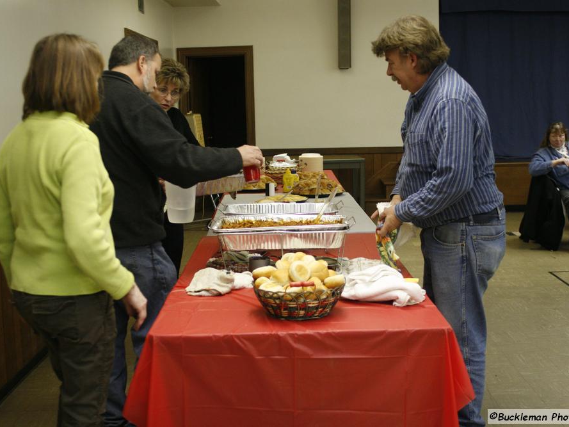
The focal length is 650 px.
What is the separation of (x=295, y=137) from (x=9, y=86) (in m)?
5.02

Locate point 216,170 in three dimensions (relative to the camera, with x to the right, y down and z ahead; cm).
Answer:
(-22, -14, 209)

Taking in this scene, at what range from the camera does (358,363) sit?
1678 mm

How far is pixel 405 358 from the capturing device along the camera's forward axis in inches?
66.0

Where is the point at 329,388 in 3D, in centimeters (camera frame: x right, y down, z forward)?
(12, 45, 169)

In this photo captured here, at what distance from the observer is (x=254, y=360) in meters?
1.67

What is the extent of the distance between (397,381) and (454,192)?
64 cm

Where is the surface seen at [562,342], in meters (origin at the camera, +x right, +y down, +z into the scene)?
(1.51, 0.70, 3.53)

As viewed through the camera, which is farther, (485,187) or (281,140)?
(281,140)

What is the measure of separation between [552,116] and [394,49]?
645cm

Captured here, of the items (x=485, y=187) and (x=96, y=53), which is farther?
(x=485, y=187)

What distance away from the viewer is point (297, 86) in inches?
313

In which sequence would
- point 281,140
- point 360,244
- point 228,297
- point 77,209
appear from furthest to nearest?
point 281,140 → point 360,244 → point 228,297 → point 77,209

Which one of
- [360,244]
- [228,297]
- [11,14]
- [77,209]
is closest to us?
[77,209]

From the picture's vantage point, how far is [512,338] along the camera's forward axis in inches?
142

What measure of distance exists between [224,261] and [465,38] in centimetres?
640

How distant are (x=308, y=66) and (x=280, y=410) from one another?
261 inches

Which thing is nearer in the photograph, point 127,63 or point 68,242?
point 68,242

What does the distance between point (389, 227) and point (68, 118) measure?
44.0 inches

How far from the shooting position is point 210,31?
7.88 meters

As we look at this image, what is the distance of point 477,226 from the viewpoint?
2.15 meters

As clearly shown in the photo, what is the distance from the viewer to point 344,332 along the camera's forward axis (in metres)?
1.66

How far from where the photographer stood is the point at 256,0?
7.78 meters
